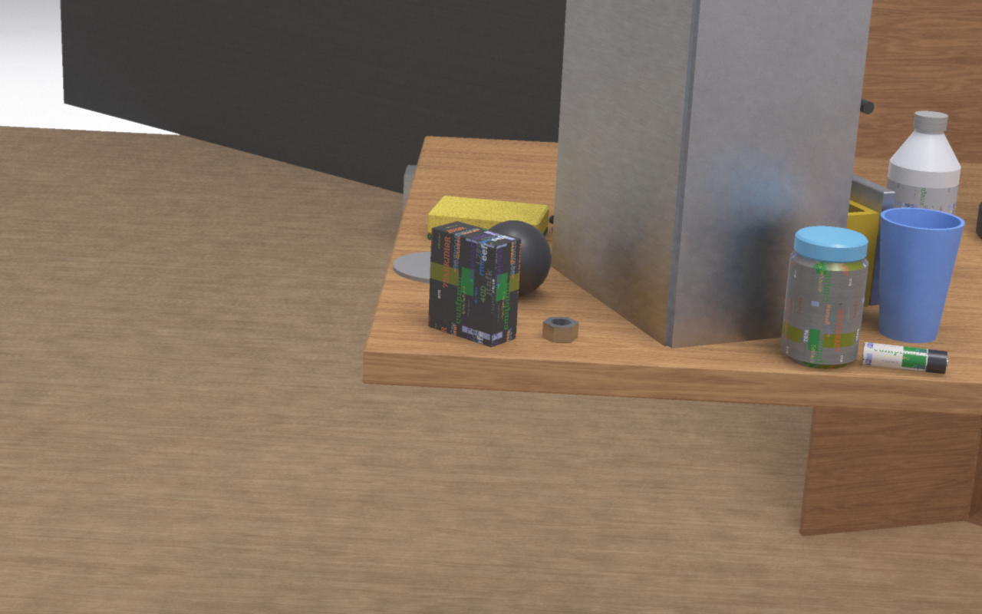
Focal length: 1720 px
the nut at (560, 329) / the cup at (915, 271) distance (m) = 0.30
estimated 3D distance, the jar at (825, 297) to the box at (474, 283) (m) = 0.28
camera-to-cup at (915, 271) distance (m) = 1.41
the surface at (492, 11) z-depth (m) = 5.08
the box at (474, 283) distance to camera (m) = 1.37
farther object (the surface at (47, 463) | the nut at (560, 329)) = surface at (47, 463)
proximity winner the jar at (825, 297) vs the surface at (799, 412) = jar at (825, 297)
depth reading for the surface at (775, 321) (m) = 1.42
